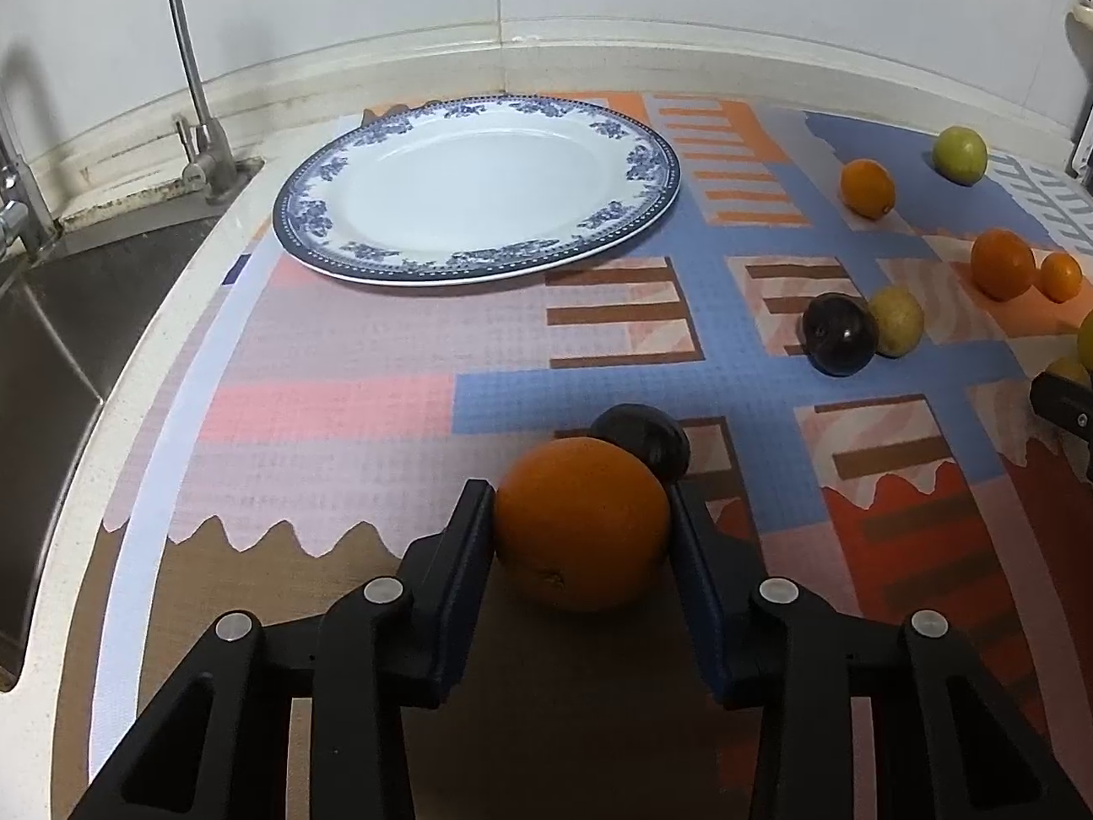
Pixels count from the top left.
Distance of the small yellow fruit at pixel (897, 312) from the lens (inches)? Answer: The camera is 6.5 inches from the small yellow fruit at pixel (897, 312).
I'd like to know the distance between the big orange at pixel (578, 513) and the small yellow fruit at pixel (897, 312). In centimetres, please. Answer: 14.5 centimetres or so.
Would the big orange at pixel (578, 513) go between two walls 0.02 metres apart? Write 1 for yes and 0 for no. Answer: 0
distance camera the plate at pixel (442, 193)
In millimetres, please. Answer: Somewhere near 253 millimetres.
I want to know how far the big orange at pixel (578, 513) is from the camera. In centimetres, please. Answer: Estimated at 9.6 centimetres.
